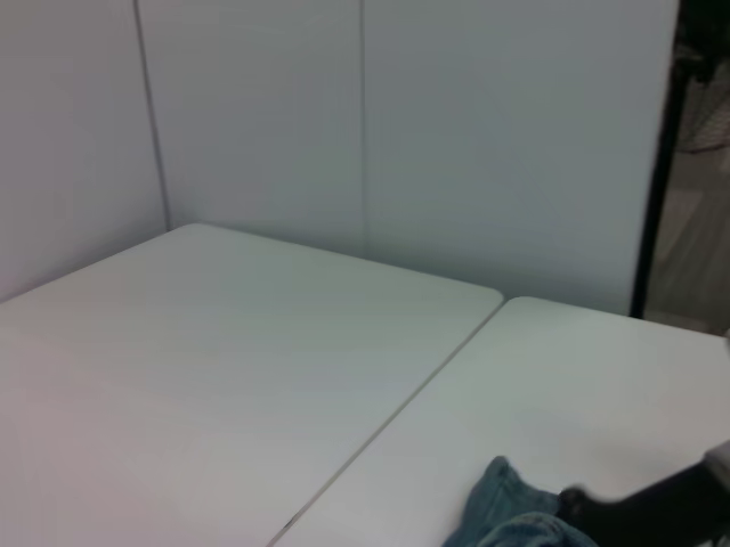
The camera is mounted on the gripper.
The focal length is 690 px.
Q1. quick q: the spot at pixel (264, 303) farther from cam than the spot at pixel (313, 488)?
A1. yes

Q2. quick q: the spot at pixel (396, 388) farther from cam than the spot at pixel (479, 239)?
A2. no

Q3. quick q: the spot at pixel (175, 326) farther from cam than the spot at pixel (278, 149)?
A3. no

